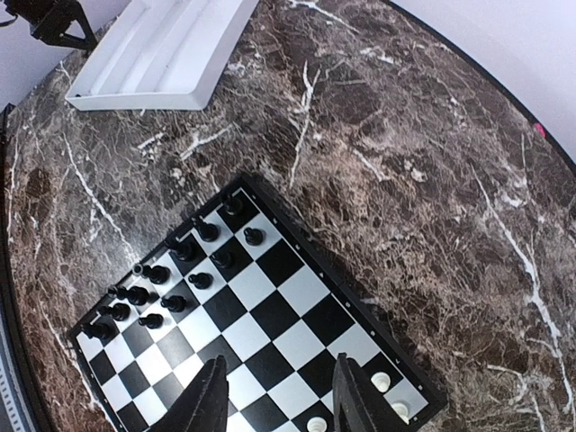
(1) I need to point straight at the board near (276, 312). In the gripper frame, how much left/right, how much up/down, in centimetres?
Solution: Shift 0.3 centimetres left and 9.3 centimetres down.
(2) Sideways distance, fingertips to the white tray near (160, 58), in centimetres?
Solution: 17.5 centimetres left, roughly.
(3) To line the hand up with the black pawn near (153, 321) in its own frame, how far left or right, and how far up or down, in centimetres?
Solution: It's 11.8 centimetres left and 11.3 centimetres down.
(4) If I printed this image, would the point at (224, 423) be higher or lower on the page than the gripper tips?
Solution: In the image, the point at (224, 423) appears lower than the gripper tips.
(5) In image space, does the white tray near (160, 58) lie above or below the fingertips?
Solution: In the image, the white tray near (160, 58) is above the fingertips.
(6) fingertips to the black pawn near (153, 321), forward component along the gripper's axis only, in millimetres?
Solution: About 130 millimetres, forward only.
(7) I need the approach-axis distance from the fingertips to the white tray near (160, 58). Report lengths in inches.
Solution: The white tray near (160, 58): 15.2 inches.
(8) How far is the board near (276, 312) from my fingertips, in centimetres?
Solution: Close to 15.8 centimetres.
